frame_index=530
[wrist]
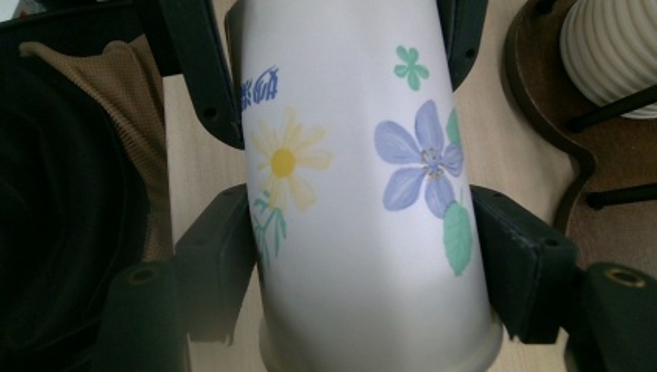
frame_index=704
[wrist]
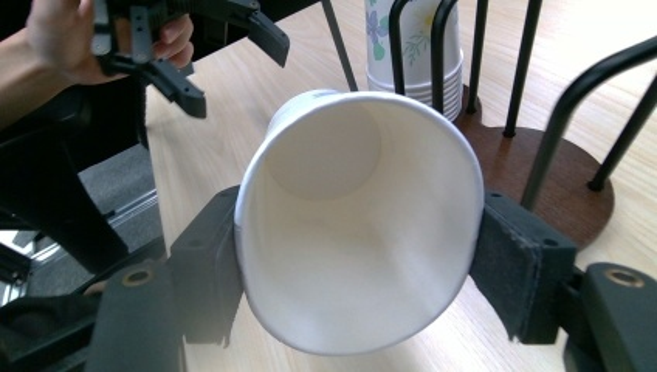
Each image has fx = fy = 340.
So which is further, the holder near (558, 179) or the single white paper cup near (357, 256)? Between the holder near (558, 179) and the single white paper cup near (357, 256), the object deeper in the scene is the holder.
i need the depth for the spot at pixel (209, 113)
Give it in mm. The distance from the camera to the spot at pixel (209, 113) is 388 mm.
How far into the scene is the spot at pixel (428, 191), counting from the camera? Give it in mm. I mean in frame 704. The distance between the lens and the spot at pixel (428, 191) is 105 mm.
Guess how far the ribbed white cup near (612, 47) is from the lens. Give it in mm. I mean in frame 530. From where the picture was taken, the ribbed white cup near (612, 47) is about 141 mm away.
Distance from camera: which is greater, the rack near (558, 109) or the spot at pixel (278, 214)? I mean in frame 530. For the rack near (558, 109) versus the spot at pixel (278, 214), the deeper object is the rack near (558, 109).
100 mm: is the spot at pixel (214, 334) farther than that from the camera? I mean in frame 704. no
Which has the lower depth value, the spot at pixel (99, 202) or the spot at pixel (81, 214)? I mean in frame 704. Of the spot at pixel (99, 202) and the spot at pixel (81, 214), the one in front from the camera's view is the spot at pixel (81, 214).
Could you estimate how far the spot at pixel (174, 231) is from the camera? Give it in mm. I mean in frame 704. The depth of the spot at pixel (174, 231) is 281 mm.
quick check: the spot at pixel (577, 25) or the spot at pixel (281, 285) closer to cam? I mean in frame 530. The spot at pixel (577, 25) and the spot at pixel (281, 285) differ in depth, and the closer of them is the spot at pixel (281, 285).
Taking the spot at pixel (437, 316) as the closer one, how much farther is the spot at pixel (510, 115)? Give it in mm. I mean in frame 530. Depth-wise, the spot at pixel (510, 115) exceeds the spot at pixel (437, 316) by 118 mm.
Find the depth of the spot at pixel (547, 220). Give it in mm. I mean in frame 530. The spot at pixel (547, 220) sits 167 mm from the camera.
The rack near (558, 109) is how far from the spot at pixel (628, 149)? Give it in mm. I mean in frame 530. The rack near (558, 109) lies at a distance from the spot at pixel (628, 149) of about 38 mm.
